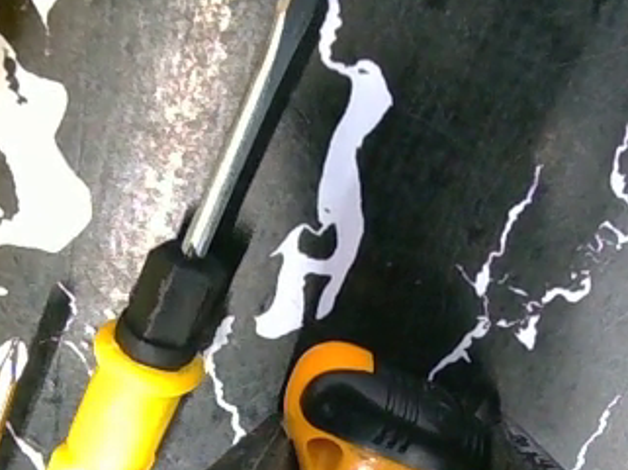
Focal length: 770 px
1. How far apart are the yellow-handled screwdriver located at (134, 425) and the spot at (302, 143) in real space, point to point in millimeters?
56mm
2. What is the depth value of the yellow-handled screwdriver located at (134, 425) in millimeters?
133mm
3. Does the spot at (96, 196) sit beyond the 300mm mark from the camera? Reply YES or NO.
NO
4. How much is the distance from the spot at (165, 418) to the spot at (96, 196) in millimeters?
40mm
